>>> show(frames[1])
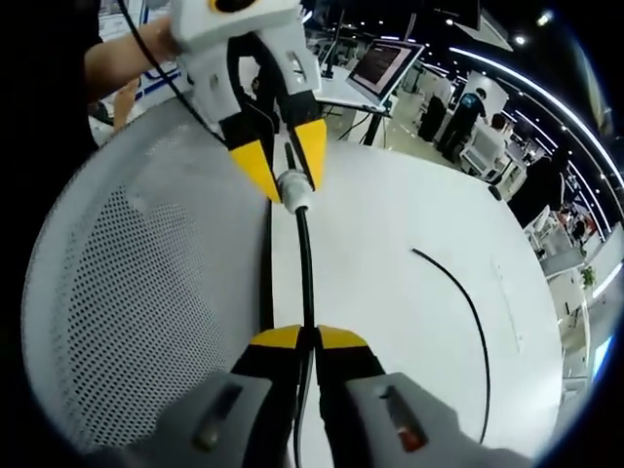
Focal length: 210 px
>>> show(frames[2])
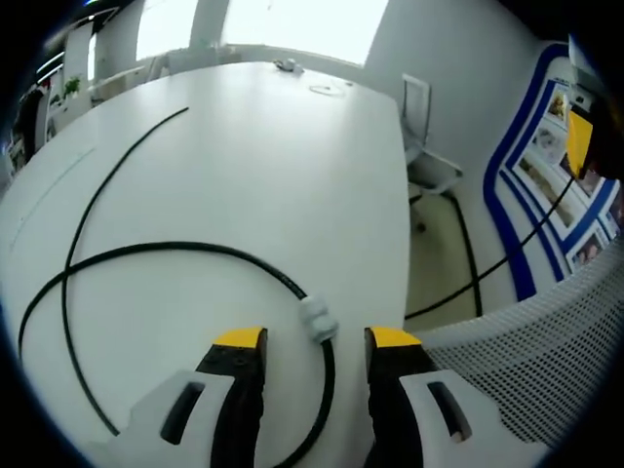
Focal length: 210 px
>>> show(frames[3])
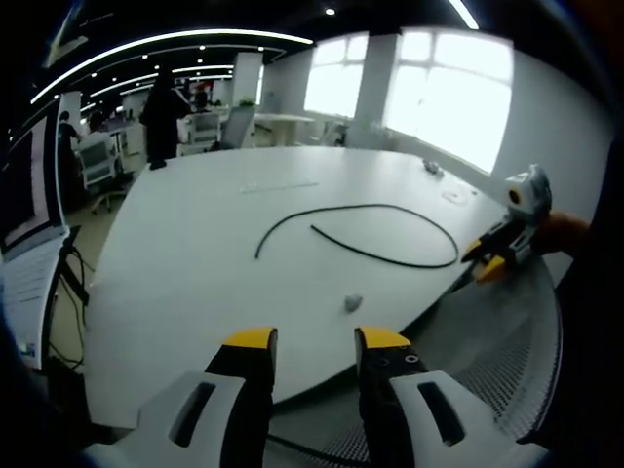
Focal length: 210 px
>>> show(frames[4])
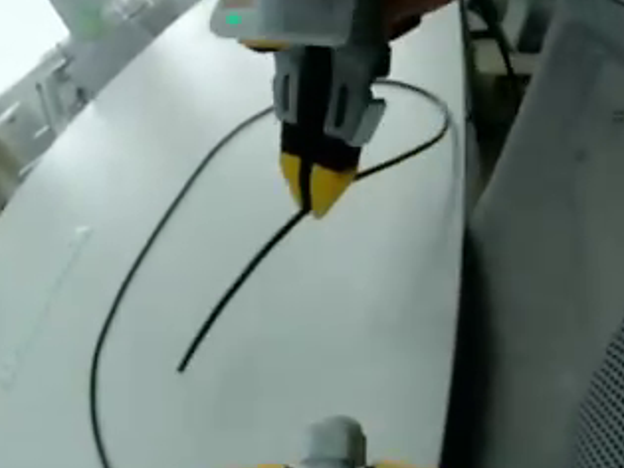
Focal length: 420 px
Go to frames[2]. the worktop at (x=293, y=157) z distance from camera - 27.6 centimeters
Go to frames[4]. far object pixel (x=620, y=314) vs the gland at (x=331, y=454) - pixel (x=620, y=314)
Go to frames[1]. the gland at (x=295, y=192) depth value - 13.1 centimeters
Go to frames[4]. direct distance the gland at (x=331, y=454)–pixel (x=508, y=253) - 22.2 centimeters
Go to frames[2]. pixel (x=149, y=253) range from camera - 13.7 centimeters
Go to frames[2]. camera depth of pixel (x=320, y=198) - 23.2 centimeters
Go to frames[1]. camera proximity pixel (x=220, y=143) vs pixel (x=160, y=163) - pixel (x=160, y=163)
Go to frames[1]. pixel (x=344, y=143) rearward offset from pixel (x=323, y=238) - 24.4 centimeters
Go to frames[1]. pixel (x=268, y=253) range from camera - 33.3 centimeters
